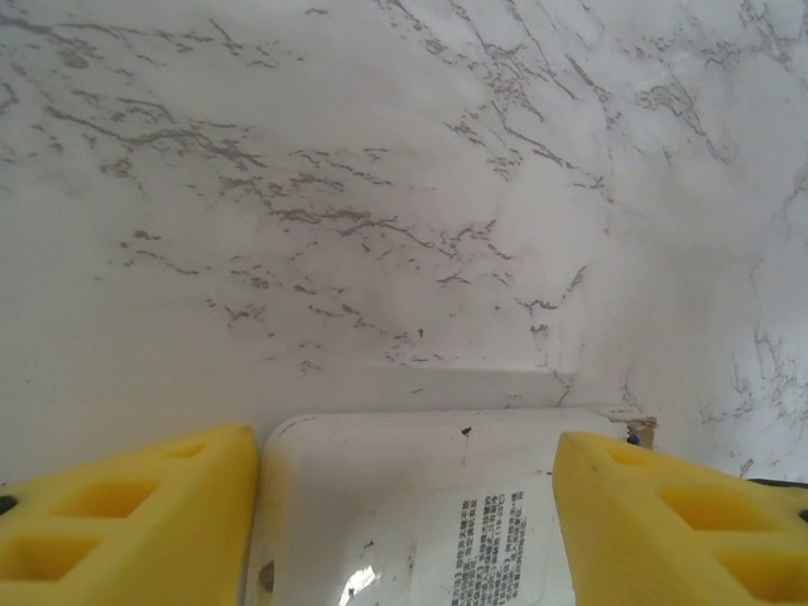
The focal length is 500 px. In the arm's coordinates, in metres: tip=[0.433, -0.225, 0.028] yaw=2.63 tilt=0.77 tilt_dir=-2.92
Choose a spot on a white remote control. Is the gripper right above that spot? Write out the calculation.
White remote control: at (417, 505)
Where the gripper would land: (407, 454)
Offset right in the image ≈ 0.002 m
Offset up in the image ≈ -0.009 m
Image right, in the arm's axes = (cos(yaw), sin(yaw)) = (cos(2.63), sin(2.63)) = (-0.872, 0.490)
Image up, in the arm's axes = (-sin(yaw), cos(yaw)) = (-0.490, -0.872)
Move = offset right × image right + offset up × image up = 0.002 × (-0.872, 0.490) + (-0.009) × (-0.490, -0.872) = (0.003, 0.009) m
New position = tip + move = (0.433, -0.225) + (0.003, 0.009) = (0.436, -0.216) m
Length of the move = √(0.003² + 0.009²) = 0.009 m
Lined up (within 0.02 m)? 0.009 < 0.02, so yes
